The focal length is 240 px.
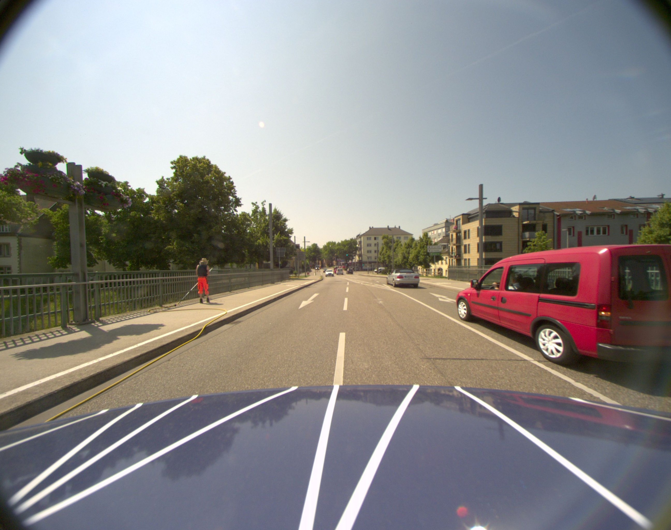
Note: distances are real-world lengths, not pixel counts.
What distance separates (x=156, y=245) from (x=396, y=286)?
27.5m

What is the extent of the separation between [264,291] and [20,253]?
50460 mm

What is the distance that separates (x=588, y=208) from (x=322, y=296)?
165ft

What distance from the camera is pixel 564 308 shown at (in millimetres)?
3870

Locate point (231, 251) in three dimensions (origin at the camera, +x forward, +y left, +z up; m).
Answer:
(28.99, 13.00, 1.98)

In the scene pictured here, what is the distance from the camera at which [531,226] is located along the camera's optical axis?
124 feet

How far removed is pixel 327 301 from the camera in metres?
11.3

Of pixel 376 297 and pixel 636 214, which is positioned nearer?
pixel 376 297

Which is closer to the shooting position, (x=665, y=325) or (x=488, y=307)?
(x=665, y=325)

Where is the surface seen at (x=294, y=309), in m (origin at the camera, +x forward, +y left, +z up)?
(9.23, 1.66, -1.65)

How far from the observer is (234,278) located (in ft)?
45.1

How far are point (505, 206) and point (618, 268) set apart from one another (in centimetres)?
4781

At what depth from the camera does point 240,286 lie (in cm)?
1449

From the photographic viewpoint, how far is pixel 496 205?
42.6 metres

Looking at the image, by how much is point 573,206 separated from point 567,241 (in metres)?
7.70

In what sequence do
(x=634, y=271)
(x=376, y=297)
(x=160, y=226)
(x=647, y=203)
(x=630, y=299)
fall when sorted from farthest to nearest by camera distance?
(x=647, y=203) → (x=160, y=226) → (x=376, y=297) → (x=630, y=299) → (x=634, y=271)

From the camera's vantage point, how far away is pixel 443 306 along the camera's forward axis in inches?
366

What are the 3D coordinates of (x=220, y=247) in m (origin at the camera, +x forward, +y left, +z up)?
(27.86, 13.77, 2.37)

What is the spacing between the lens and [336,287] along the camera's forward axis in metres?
18.9

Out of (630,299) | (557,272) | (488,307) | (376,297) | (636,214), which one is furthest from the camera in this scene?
(636,214)

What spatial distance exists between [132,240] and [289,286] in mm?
22318

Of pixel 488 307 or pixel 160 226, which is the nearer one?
pixel 488 307

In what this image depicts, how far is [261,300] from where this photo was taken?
36.2 feet
